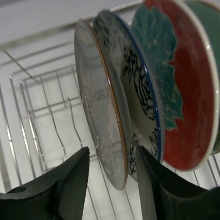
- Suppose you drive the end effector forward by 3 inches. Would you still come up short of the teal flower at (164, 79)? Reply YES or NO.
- YES
